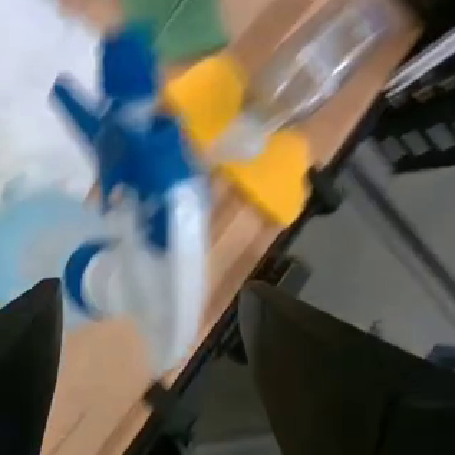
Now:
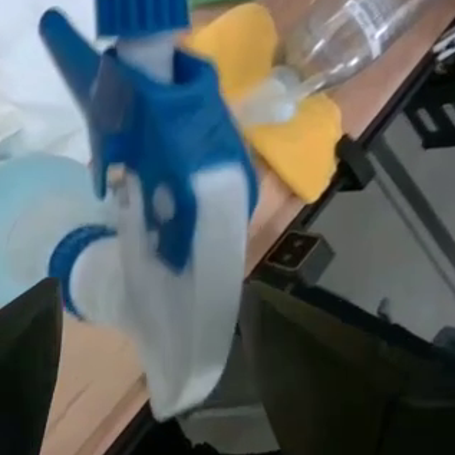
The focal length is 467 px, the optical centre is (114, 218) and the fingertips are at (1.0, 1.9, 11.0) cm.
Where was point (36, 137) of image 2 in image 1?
[36, 180]
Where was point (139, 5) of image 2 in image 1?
[130, 76]
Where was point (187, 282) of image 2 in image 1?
[166, 261]
